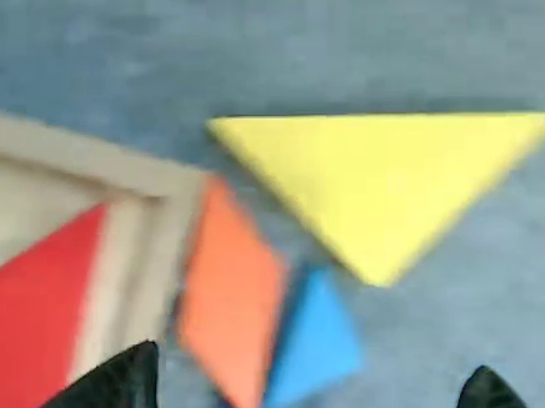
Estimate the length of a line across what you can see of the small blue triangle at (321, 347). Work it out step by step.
Actual size ≈ 2.5 cm
Endpoints: (278, 337), (360, 356)
Size in pixels = √((360 − 278)² + (356 − 337)²) = 84 px
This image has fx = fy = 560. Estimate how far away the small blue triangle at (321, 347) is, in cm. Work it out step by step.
Depth = focal length × actual size ÷ size in pixels = 560 × 2.5 ÷ 84 = 16.7 cm
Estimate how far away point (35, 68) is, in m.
0.158
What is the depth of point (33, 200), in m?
0.162
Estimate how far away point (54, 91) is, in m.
0.159
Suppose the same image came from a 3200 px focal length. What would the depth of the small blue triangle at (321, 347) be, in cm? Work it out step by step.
Depth = focal length × actual size ÷ size in pixels = 3200 × 2.5 ÷ 84 = 95.2 cm
